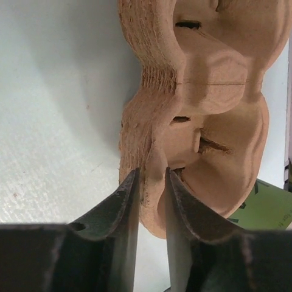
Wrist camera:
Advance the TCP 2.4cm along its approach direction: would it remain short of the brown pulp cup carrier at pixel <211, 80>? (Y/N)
Y
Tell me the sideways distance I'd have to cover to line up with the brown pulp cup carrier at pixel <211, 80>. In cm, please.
right by 3.4cm
